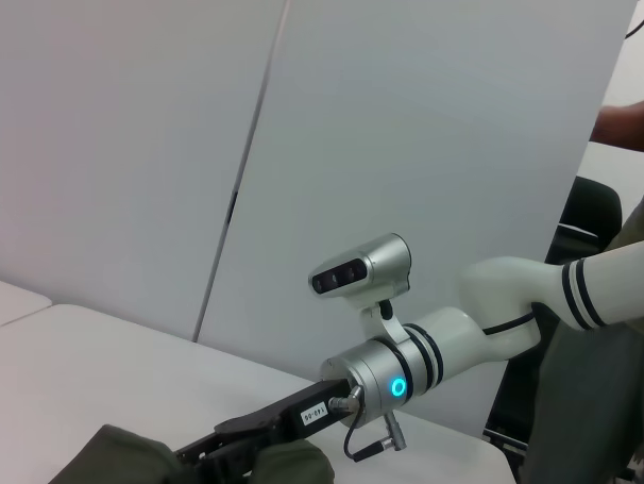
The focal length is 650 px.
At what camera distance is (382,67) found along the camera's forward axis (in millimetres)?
754

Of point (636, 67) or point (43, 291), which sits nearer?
point (43, 291)

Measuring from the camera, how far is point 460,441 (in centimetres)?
76.0

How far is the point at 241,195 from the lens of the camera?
79.4cm

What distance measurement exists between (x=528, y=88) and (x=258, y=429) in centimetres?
50.3

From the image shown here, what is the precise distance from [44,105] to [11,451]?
46.7 cm

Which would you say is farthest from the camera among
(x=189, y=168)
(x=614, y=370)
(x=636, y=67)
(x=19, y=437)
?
(x=636, y=67)

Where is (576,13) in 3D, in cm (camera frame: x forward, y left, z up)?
(73.1, -28.2, 25.3)

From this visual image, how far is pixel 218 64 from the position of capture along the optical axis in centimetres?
77.1

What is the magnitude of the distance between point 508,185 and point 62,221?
0.552 metres

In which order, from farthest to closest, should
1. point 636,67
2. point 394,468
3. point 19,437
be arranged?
1. point 636,67
2. point 394,468
3. point 19,437

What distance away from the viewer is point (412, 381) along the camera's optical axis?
54.6 centimetres

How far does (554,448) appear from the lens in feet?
3.738

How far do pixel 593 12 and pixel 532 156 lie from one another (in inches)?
6.61

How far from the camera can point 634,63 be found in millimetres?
2073

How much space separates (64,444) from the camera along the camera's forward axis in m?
0.515

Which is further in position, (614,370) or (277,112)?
(614,370)

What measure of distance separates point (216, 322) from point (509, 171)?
0.403 meters

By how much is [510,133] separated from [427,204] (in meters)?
0.124

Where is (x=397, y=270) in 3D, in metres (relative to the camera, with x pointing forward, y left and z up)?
(0.553, -0.065, -0.025)

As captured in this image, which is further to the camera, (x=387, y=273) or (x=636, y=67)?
(x=636, y=67)

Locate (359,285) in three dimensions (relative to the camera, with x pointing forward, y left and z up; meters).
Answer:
(0.543, -0.032, -0.037)

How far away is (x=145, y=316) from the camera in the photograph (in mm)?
827
